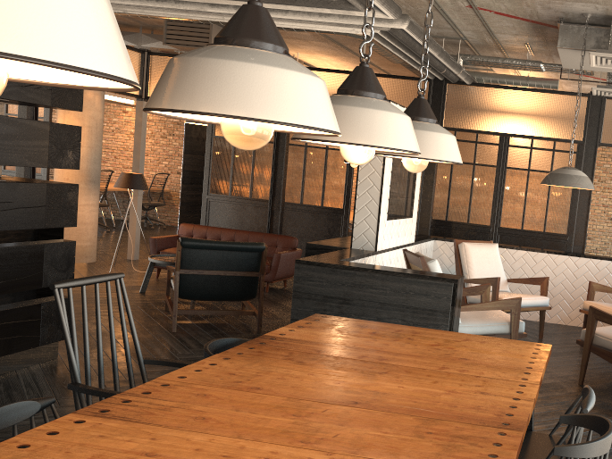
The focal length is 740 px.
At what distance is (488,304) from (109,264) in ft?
19.5

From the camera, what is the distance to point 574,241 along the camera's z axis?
867 cm

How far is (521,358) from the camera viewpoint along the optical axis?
2.96 m

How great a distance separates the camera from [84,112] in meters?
10.1

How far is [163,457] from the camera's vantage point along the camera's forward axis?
184cm

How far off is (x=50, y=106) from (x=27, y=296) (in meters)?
1.22

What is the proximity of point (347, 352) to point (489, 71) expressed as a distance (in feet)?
27.4

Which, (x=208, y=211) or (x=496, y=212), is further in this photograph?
(x=208, y=211)

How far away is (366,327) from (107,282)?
1100 mm

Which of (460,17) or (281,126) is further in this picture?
(460,17)

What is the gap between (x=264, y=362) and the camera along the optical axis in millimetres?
2736

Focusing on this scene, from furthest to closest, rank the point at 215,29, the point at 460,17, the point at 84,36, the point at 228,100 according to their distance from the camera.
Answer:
the point at 215,29, the point at 460,17, the point at 228,100, the point at 84,36

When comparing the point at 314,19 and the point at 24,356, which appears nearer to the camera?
the point at 24,356

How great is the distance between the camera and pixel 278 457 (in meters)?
1.84

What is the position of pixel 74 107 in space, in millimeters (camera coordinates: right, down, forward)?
(-1449, -789, 5521)

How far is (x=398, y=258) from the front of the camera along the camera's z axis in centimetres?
720

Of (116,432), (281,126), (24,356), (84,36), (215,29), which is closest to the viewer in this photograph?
(84,36)

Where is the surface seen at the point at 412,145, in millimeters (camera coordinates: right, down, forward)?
(288, -234, 2059)

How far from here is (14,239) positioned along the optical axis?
524 cm

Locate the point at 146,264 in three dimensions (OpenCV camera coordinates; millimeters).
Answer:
(-1956, 471, 10504)

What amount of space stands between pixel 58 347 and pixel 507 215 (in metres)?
6.08

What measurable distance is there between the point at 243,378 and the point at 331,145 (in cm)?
81

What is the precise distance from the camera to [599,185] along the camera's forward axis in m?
12.9
